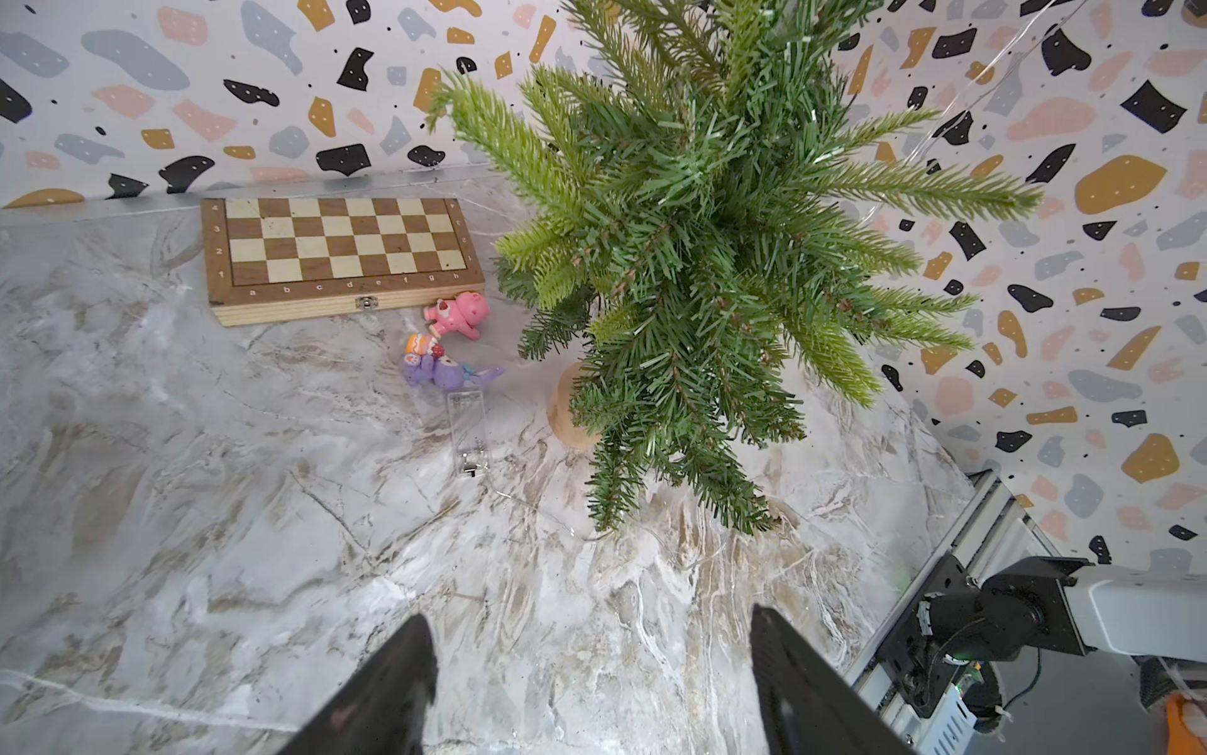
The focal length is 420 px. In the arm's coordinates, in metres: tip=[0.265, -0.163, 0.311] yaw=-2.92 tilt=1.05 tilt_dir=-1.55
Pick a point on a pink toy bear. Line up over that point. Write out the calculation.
Pink toy bear: pixel (454, 316)
Spot straight below the gripper: (474, 662)
Offset right in the picture ≈ -0.064 m
Offset up in the picture ≈ 0.291 m
Picture right, in the arm's axes = (cos(yaw), sin(yaw)) = (cos(-2.92), sin(-2.92)) = (-0.976, -0.220)
Picture up, in the arm's axes = (-sin(yaw), cos(yaw)) = (0.220, -0.976)
Move = offset right × picture right + offset up × picture up = -0.064 × (-0.976, -0.220) + 0.291 × (0.220, -0.976) = (0.126, -0.270) m
New position = tip + move = (0.265, -0.163) + (0.126, -0.270) = (0.391, -0.433) m
Length of the move = √(0.126² + (-0.270)²) = 0.298 m
Lined up already (within 0.02 m)? 0.298 ≥ 0.02, so no
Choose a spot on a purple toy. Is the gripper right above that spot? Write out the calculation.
Purple toy: pixel (425, 368)
Spot straight below the gripper: (474, 662)
Offset right in the picture ≈ -0.080 m
Offset up in the picture ≈ 0.222 m
Picture right, in the arm's axes = (cos(yaw), sin(yaw)) = (cos(-2.92), sin(-2.92)) = (-0.976, -0.220)
Picture up, in the arm's axes = (-sin(yaw), cos(yaw)) = (0.220, -0.976)
Move = offset right × picture right + offset up × picture up = -0.080 × (-0.976, -0.220) + 0.222 × (0.220, -0.976) = (0.127, -0.199) m
New position = tip + move = (0.265, -0.163) + (0.127, -0.199) = (0.392, -0.362) m
Length of the move = √(0.127² + (-0.199)²) = 0.236 m
Lined up (within 0.02 m)? 0.236 ≥ 0.02, so no
